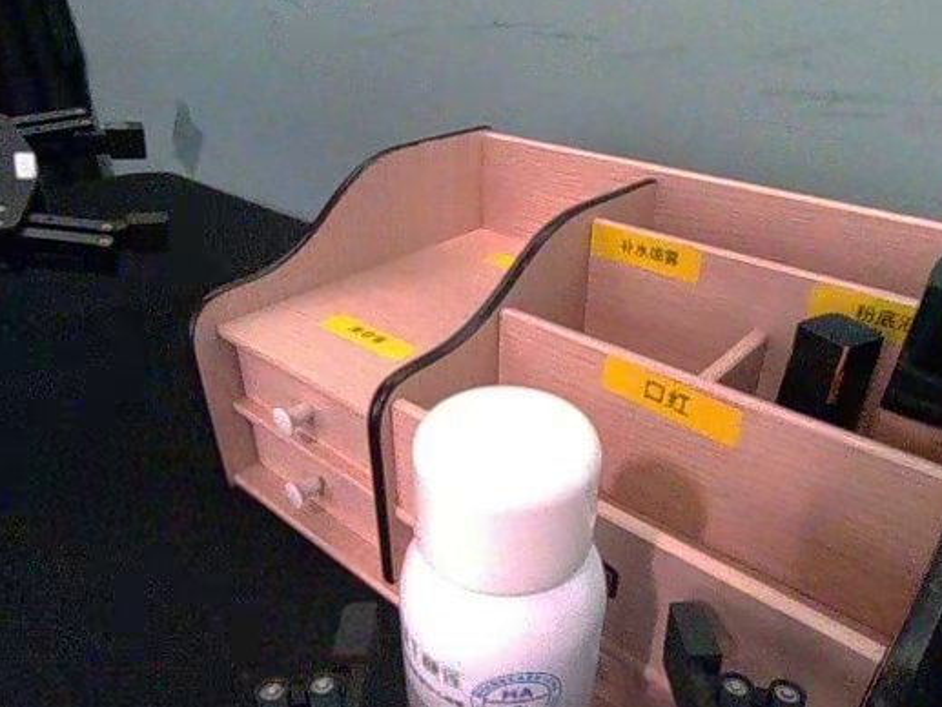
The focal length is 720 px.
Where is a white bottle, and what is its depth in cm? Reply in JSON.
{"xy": [503, 598], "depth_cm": 13.4}
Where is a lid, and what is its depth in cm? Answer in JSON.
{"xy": [503, 454], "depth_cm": 12.9}
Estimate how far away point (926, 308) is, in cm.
19.2
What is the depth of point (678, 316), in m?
0.29
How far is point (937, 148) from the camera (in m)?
0.33
